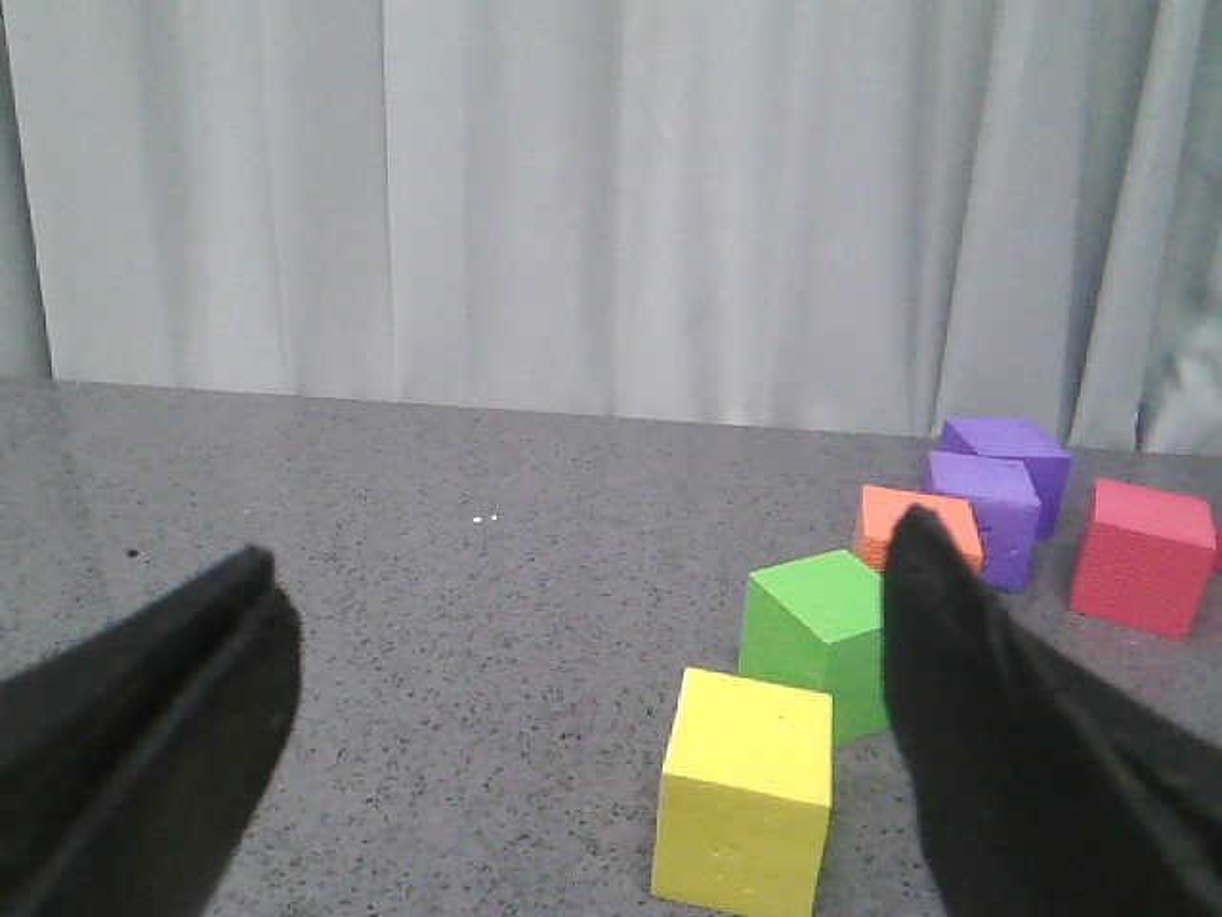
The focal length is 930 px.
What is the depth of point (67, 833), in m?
0.066
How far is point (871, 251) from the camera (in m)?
0.715
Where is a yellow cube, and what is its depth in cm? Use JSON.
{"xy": [745, 803], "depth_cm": 33.2}
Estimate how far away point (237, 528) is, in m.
0.593
